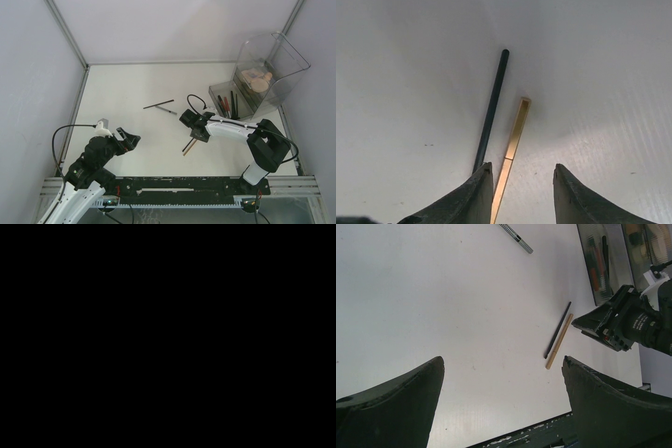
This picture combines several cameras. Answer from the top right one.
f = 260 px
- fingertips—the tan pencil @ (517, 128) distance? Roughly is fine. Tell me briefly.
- Roughly 0.03 m.
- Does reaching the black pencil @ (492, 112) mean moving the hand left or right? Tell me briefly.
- left
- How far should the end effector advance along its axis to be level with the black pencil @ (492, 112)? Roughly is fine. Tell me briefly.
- Around 0.04 m to go.
